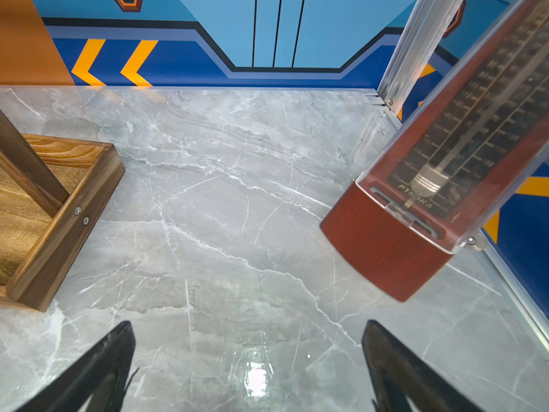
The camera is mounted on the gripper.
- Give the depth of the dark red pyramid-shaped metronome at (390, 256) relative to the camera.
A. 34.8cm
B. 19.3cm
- B.
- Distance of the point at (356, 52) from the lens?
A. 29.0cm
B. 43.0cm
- B.
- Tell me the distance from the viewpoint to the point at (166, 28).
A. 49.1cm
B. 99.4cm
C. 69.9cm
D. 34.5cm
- D.
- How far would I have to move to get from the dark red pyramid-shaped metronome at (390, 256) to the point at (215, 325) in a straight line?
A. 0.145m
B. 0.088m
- A.
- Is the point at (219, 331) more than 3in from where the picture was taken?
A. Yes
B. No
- A.
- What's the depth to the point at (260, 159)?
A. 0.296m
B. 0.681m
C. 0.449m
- A.
